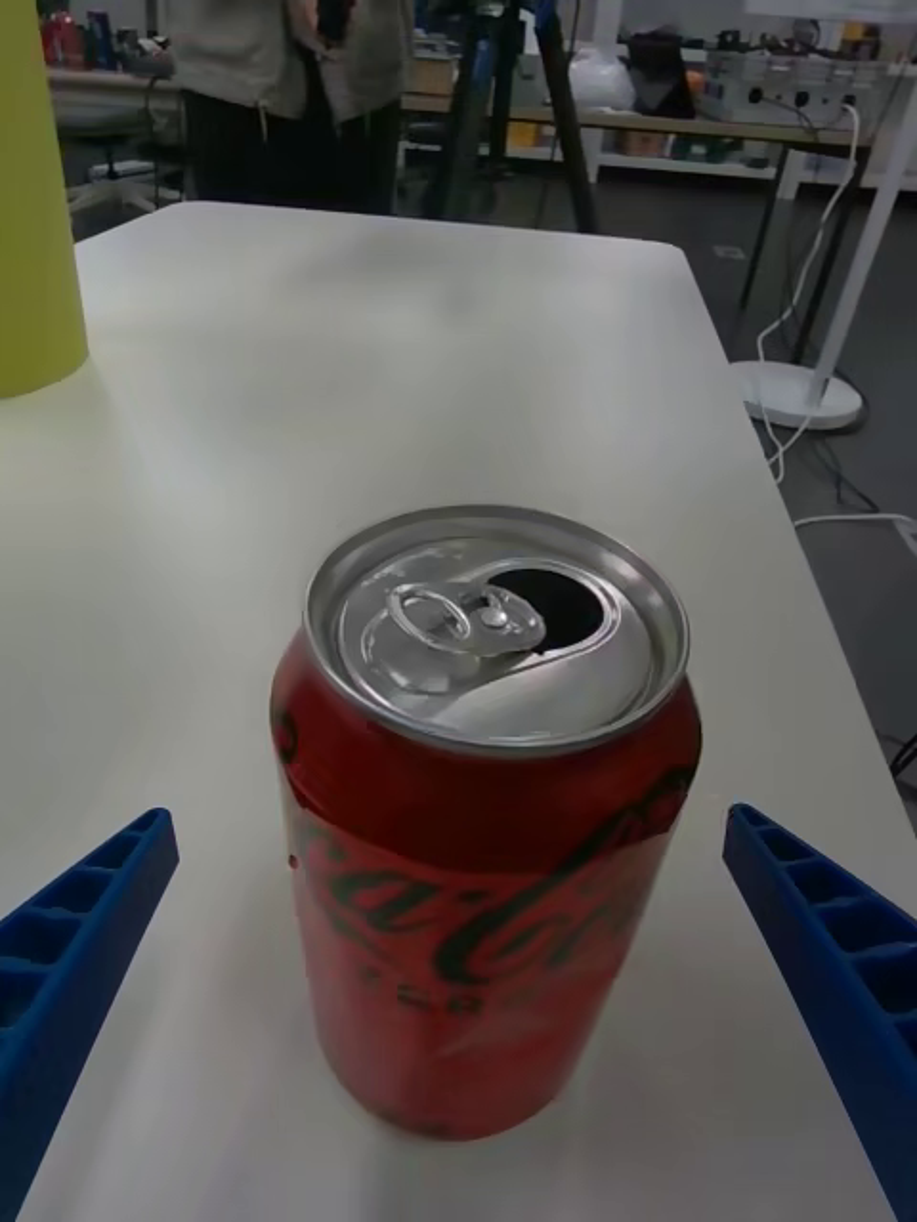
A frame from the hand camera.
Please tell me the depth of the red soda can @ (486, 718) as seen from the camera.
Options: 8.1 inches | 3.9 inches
3.9 inches
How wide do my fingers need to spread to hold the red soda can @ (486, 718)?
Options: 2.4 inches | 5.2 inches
2.4 inches
